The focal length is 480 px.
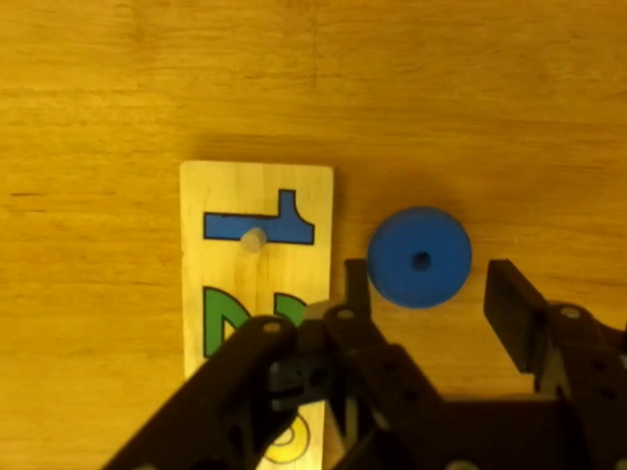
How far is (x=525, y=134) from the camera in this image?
16.6 centimetres

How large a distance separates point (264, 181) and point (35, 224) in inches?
3.59

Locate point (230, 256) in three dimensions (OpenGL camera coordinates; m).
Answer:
(-0.030, -0.008, -0.178)

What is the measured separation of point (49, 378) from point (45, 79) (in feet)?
0.386

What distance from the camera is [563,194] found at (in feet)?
0.554

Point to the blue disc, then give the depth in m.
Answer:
(418, 241), 0.165 m

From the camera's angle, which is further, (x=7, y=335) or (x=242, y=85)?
(x=7, y=335)

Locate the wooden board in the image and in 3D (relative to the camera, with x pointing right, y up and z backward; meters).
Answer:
[228,267], at (-0.031, -0.012, -0.179)

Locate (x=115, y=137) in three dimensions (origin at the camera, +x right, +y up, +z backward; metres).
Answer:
(-0.072, 0.036, -0.180)

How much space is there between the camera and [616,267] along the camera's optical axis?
0.172 meters

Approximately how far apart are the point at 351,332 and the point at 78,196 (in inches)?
4.95

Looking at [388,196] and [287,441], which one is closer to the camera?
[388,196]

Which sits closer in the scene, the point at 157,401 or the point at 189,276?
the point at 189,276

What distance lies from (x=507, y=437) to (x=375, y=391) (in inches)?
0.97

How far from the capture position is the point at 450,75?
16.4 centimetres

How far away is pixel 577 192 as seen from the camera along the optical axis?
0.552ft

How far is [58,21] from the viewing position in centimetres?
17.4

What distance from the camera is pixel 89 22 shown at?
17.3cm

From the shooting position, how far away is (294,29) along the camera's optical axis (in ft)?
0.546
